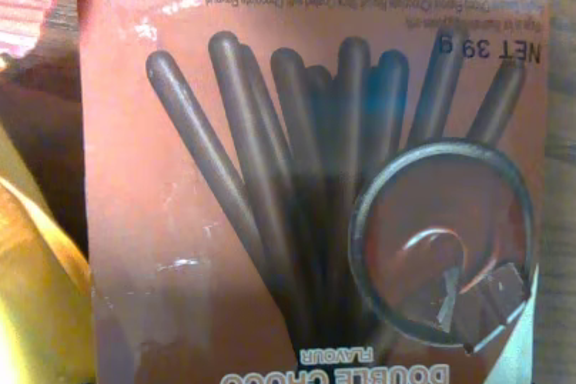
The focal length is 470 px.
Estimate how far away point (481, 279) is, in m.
0.073
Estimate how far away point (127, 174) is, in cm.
6.9
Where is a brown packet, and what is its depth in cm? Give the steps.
Location: (314, 113)
Edge pixels: (89, 234), (536, 234)
Size in the image = 536 - 89 = 447 px
Physical size ≈ 7.0 cm
Depth = focal length · physical size / size in the image = 470 · 7.0 / 447 = 7.4 cm
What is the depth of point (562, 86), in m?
0.104
